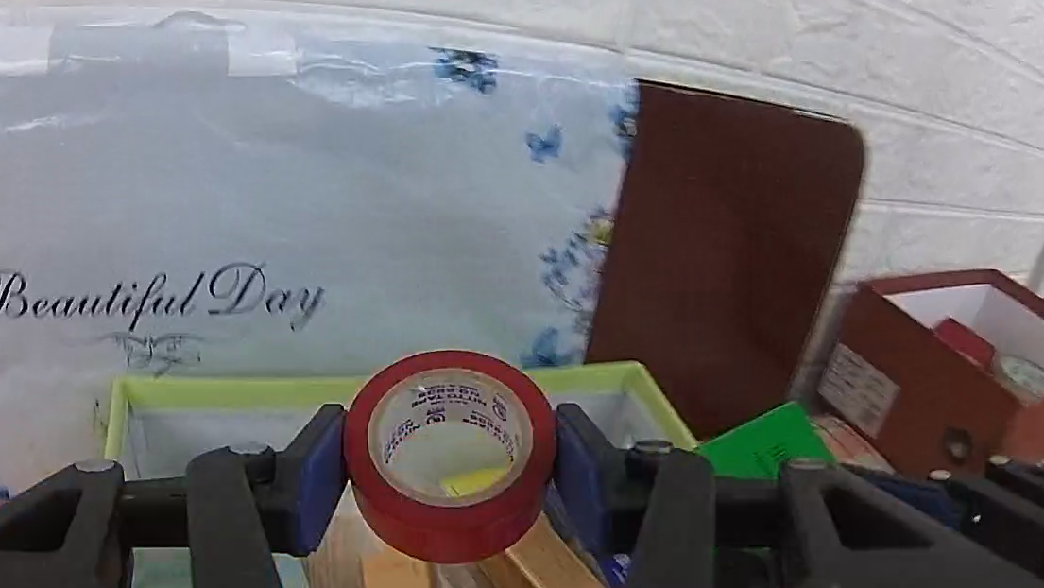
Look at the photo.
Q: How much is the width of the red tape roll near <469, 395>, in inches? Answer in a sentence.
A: The estimated width of the red tape roll near <469, 395> is 1.6 in.
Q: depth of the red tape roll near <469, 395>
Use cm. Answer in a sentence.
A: Relative to the camera, the red tape roll near <469, 395> sits at a depth of 15.4 cm.
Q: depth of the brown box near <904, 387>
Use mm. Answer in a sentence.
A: The range from the camera to the brown box near <904, 387> is 443 mm.
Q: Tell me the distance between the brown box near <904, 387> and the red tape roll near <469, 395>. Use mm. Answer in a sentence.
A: The segment joining the brown box near <904, 387> and the red tape roll near <469, 395> has a length of 451 mm.
